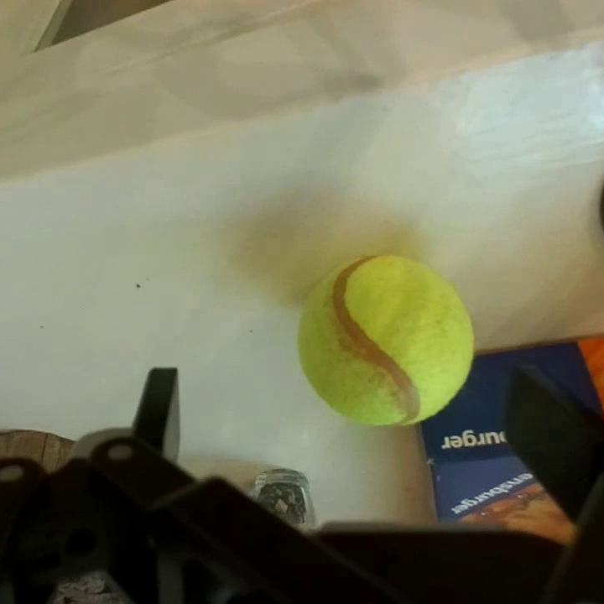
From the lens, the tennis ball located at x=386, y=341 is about 7.8 inches away.
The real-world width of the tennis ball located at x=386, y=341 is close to 2.4 inches.
